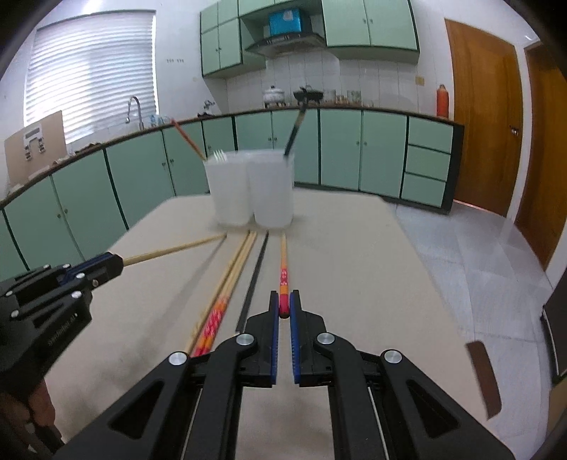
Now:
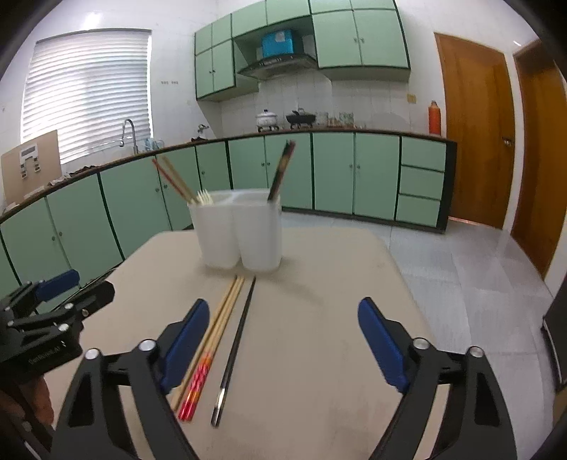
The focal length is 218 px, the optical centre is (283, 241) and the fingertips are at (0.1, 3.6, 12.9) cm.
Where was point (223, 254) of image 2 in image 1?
[236, 211]
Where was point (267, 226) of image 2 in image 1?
[282, 183]
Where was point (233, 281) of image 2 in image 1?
[246, 236]
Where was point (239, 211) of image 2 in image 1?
[254, 168]
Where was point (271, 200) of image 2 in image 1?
[287, 157]
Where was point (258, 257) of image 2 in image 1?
[271, 214]
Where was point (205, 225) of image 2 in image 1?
[220, 182]
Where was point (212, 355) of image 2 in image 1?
[227, 301]
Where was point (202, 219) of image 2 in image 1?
[217, 177]
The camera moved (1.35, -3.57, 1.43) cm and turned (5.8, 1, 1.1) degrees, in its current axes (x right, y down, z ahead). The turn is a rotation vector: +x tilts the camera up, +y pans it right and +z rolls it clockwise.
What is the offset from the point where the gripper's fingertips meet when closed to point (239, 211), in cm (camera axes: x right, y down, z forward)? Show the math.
Same point in image 1: (254, 168)
Lens distortion: too large to triangulate
Estimated depth ≈ 31.3 cm
Right of the camera ≈ -6.5 cm
Down from the camera ≈ -4.3 cm
From the fingertips = (right, down, depth) - fingertips = (-6.5, -4.3, 31.3) - (0.1, 3.6, 12.9) = (-6.6, -7.9, 18.4) cm
Is that point where the fingertips would close? no
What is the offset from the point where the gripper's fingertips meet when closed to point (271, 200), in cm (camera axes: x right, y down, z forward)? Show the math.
Same point in image 1: (287, 157)
Lens distortion: too large to triangulate
Estimated depth ≈ 30.6 cm
Right of the camera = (x - centre x) × depth / focal length = (271 - 283) × 30.6 / 218 = -1.7 cm
Down from the camera = (y - centre y) × depth / focal length = (200 - 241) × 30.6 / 218 = -5.8 cm
From the fingertips = (right, down, depth) - fingertips = (-1.7, -5.8, 30.6) - (0.1, 3.6, 12.9) = (-1.8, -9.4, 17.7) cm
Is that point where the fingertips would close? no
